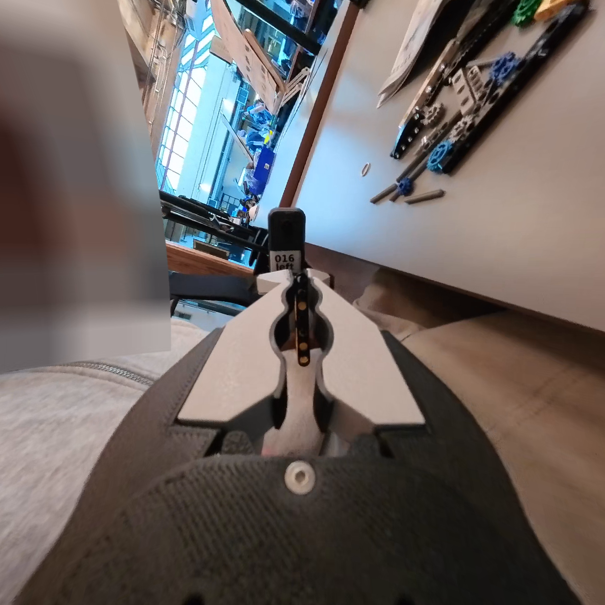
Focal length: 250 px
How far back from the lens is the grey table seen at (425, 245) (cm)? 18.4 cm.
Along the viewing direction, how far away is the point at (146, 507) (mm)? 46 mm.
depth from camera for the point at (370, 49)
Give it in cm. 45.9 cm.
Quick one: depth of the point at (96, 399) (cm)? 19.6 cm.
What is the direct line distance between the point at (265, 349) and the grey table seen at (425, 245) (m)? 0.153 m.
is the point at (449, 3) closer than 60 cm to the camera Yes.
